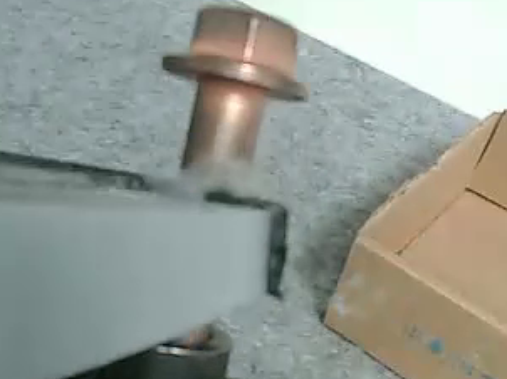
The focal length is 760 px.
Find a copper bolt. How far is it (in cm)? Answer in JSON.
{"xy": [240, 59], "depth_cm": 9.8}
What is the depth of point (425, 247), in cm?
37.2
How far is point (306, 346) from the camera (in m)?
0.313
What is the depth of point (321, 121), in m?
0.447
